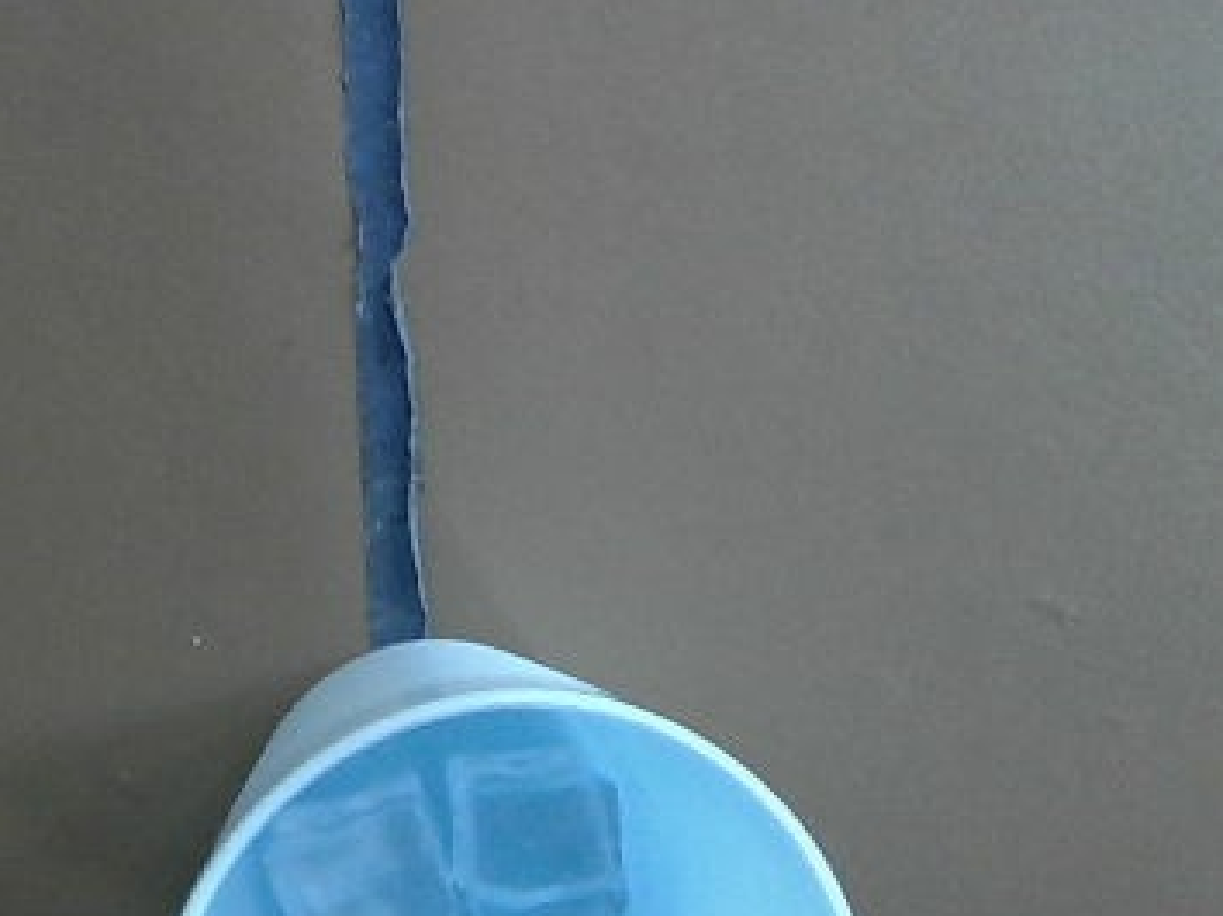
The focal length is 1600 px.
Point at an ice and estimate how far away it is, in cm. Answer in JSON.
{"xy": [357, 862], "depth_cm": 23.8}
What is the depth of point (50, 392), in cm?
24.6
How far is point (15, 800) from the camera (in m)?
0.245
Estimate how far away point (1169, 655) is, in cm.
25.8
